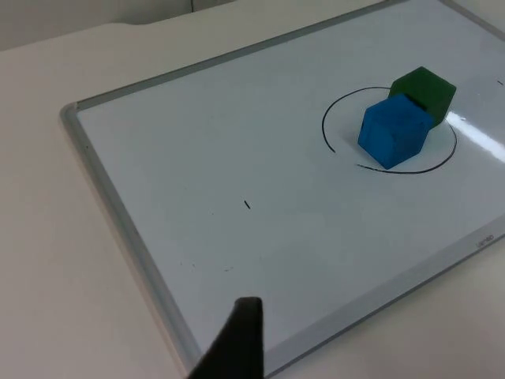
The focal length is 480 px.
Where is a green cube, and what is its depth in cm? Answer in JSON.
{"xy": [425, 87], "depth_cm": 51.8}
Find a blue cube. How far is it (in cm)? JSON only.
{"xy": [395, 130], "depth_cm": 47.8}
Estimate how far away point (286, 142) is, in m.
0.54
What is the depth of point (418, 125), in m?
0.48
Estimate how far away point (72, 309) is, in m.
0.41
